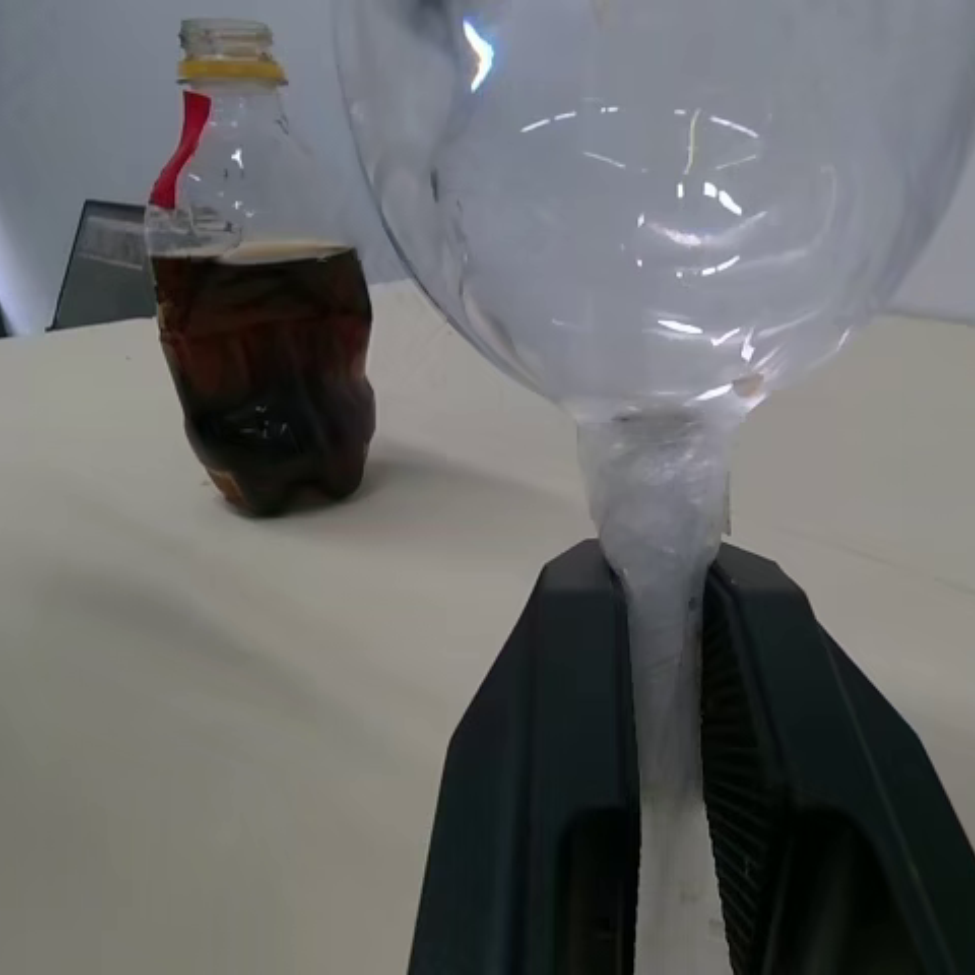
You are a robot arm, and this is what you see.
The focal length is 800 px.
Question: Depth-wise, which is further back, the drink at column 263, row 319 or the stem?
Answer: the drink

